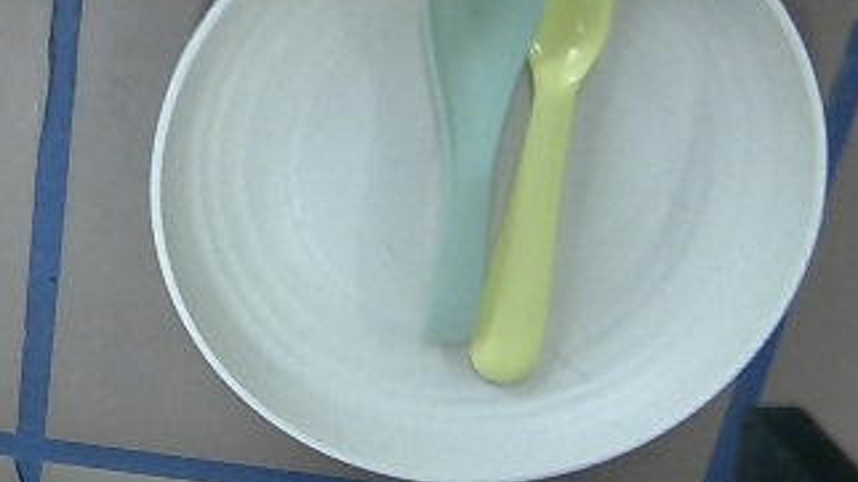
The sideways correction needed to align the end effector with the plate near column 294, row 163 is 0.008 m left.
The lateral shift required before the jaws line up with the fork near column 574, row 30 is 0.073 m right.
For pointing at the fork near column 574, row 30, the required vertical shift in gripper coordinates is up.
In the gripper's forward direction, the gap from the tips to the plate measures 0.236 m.
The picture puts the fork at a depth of 0.360 m.
